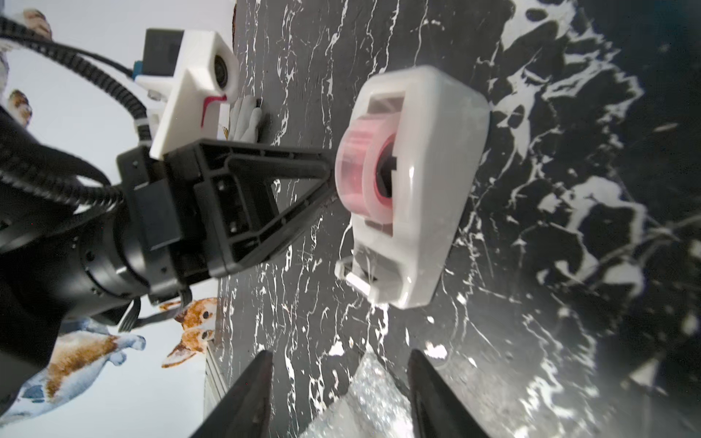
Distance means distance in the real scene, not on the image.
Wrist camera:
pixel (54, 322) / pixel (356, 271) distance: 16.0cm
depth of pixel (260, 164): 13.0cm
pixel (54, 322) distance to camera: 12.6cm
pixel (397, 151)-pixel (356, 271) closer to camera: Pixel (397, 151)
camera depth of pixel (259, 163): 12.9cm
pixel (289, 70) minus pixel (435, 273) depth: 15.3cm
